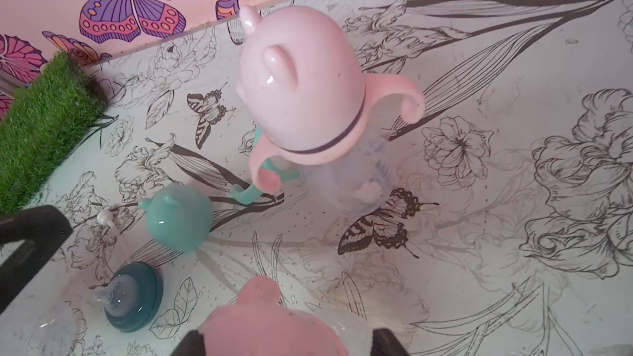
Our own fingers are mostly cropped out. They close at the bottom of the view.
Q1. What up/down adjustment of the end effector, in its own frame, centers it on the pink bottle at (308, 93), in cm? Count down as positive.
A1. -5.1

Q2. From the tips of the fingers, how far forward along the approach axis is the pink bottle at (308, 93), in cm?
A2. 8.7

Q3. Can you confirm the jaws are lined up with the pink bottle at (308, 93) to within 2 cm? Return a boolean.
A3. false

